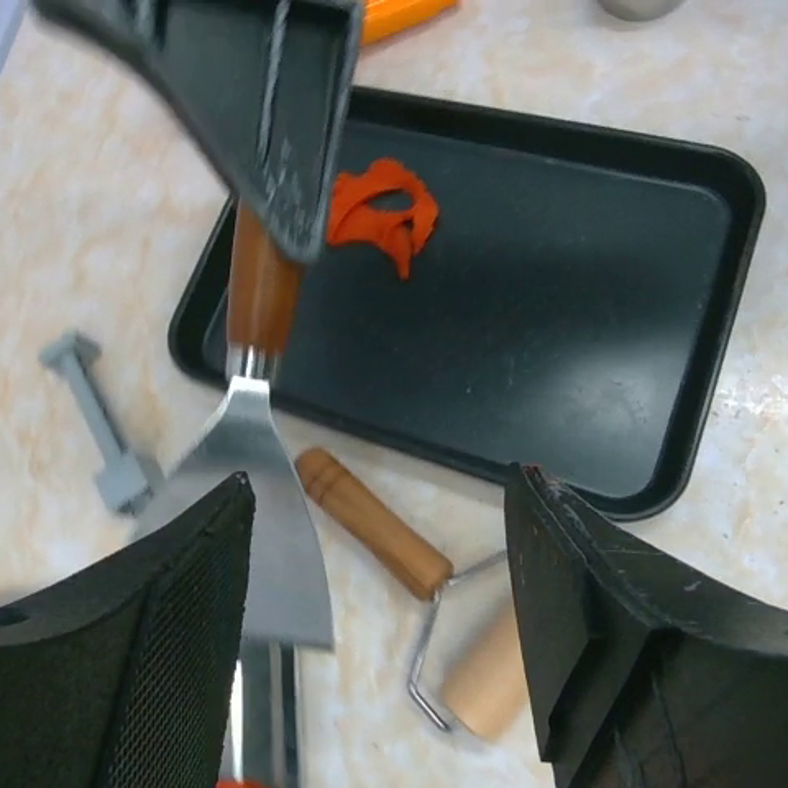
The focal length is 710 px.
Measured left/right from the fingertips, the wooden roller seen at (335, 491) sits 3.2 centimetres left.
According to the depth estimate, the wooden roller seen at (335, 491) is 42.0 centimetres from the camera.
